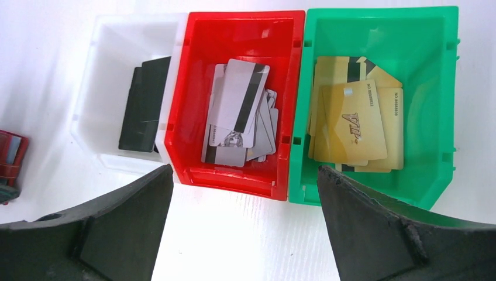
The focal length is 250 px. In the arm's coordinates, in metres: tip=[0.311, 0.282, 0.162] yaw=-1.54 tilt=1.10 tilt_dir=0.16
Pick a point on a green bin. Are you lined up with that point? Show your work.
Green bin: pixel (405, 38)
Spot straight below the gripper: (272, 178)
Error right in the picture: about 0.128 m
Error up in the picture: about 0.122 m
Picture right, in the arm's axes = (cos(yaw), sin(yaw)) = (cos(-1.54), sin(-1.54)) = (0.031, -1.000)
Picture up, in the arm's axes = (-sin(yaw), cos(yaw)) = (1.000, 0.031)
Move = error right * picture right + error up * picture up = 0.128 * (0.031, -1.000) + 0.122 * (1.000, 0.031) = (0.126, -0.124) m
Target = tip + move = (0.311, 0.282) + (0.126, -0.124) = (0.437, 0.158) m
Distance to move = sqrt(0.126^2 + (-0.124)^2) = 0.177 m
Lined up (within 0.02 m)? 0.177 >= 0.02, so no
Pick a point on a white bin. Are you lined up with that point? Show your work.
White bin: pixel (135, 39)
Spot straight below the gripper: (272, 178)
Error right in the picture: about -0.168 m
Error up in the picture: about 0.175 m
Picture right, in the arm's axes = (cos(yaw), sin(yaw)) = (cos(-1.54), sin(-1.54)) = (0.031, -1.000)
Picture up, in the arm's axes = (-sin(yaw), cos(yaw)) = (1.000, 0.031)
Move = error right * picture right + error up * picture up = -0.168 * (0.031, -1.000) + 0.175 * (1.000, 0.031) = (0.170, 0.173) m
Target = tip + move = (0.311, 0.282) + (0.170, 0.173) = (0.481, 0.455) m
Distance to move = sqrt(0.170^2 + 0.173^2) = 0.243 m
Lined up (within 0.02 m)? 0.243 >= 0.02, so no
